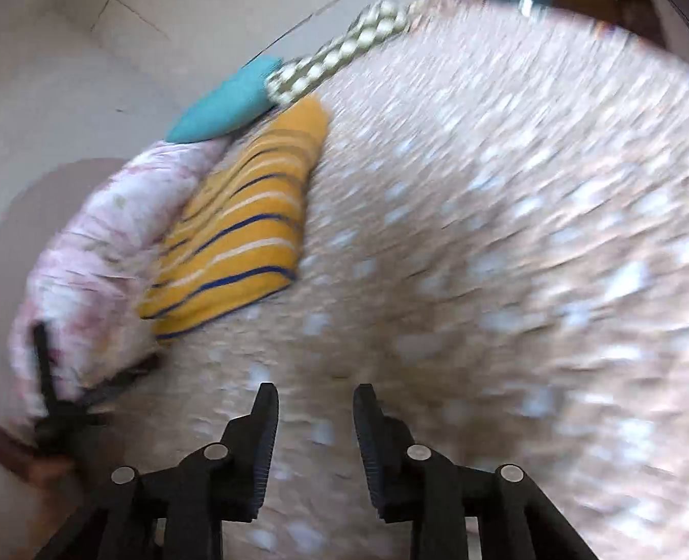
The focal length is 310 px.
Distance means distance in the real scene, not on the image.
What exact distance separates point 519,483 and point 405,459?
3.1 centimetres

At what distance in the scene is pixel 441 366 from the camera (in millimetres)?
113

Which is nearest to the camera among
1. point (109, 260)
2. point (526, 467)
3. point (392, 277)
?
point (526, 467)

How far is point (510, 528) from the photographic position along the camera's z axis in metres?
0.041

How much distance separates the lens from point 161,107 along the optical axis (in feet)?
6.037

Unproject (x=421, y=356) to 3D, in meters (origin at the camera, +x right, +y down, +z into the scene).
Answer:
(0.032, 0.030, 0.122)

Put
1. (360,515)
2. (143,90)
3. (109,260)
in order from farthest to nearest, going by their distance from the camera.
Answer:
(143,90)
(109,260)
(360,515)

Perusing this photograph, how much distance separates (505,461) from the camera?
78 mm

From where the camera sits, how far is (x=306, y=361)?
0.159 meters

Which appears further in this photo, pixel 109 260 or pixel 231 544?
pixel 109 260

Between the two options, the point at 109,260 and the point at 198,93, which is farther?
the point at 198,93

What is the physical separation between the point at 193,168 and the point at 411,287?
893mm

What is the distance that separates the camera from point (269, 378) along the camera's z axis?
0.169m

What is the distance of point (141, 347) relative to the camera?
37.0 centimetres

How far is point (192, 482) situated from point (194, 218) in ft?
1.112

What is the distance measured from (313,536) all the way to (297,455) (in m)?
0.040

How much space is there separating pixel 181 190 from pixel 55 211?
1.024 metres

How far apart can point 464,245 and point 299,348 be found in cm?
10.3

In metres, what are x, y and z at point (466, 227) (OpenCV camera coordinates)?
(0.061, -0.026, 0.145)

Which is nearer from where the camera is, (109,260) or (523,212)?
(523,212)

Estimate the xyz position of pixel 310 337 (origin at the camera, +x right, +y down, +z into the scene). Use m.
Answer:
(-0.019, 0.031, 0.169)

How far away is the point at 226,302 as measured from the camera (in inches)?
8.83

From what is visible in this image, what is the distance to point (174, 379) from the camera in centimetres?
24.5
